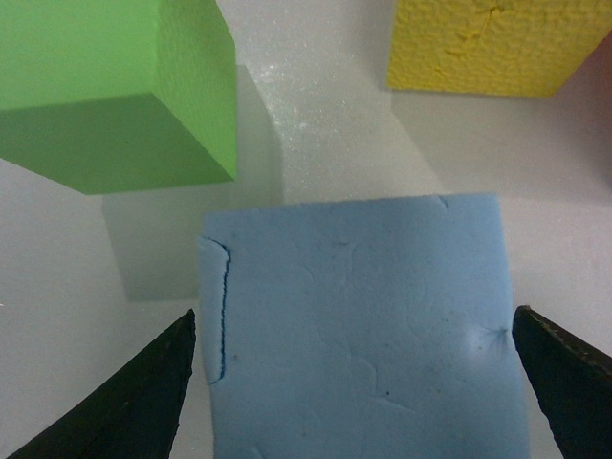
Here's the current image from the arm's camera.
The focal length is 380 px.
The block seen at column 485, row 47 sideways from the fingers: how far? 4.9 centimetres right
How should the TCP move vertically in its camera image, up or down, to point straight at the block seen at column 485, row 47? up
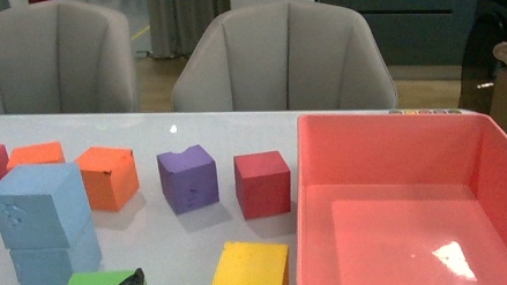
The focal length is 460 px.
The rough blue block seen at column 40, row 207 sideways from the fingers: how far? 21.9 centimetres left
